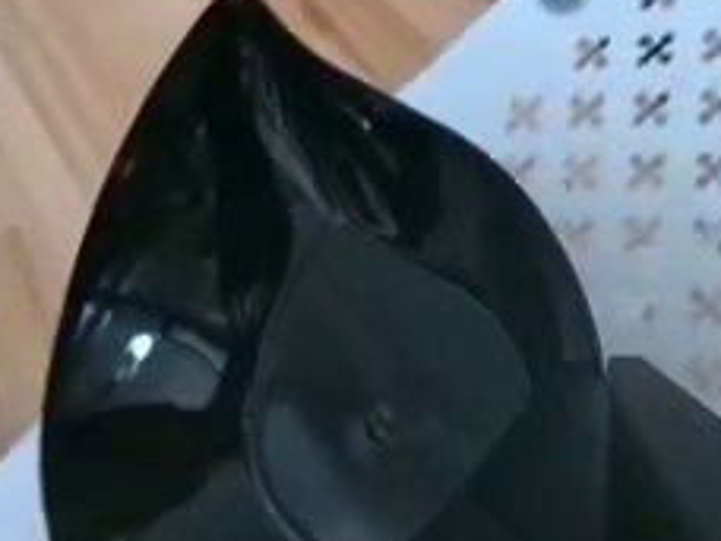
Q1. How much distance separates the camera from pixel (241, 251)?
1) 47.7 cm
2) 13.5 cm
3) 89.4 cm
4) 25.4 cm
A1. 2)

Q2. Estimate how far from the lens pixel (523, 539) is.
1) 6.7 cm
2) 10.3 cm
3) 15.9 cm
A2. 1)

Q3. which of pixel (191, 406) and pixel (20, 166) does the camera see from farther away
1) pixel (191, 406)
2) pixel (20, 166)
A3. 2)

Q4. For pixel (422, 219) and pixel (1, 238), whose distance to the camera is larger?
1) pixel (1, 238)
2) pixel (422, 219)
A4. 1)

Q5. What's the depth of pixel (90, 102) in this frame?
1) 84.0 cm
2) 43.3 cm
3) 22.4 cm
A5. 2)

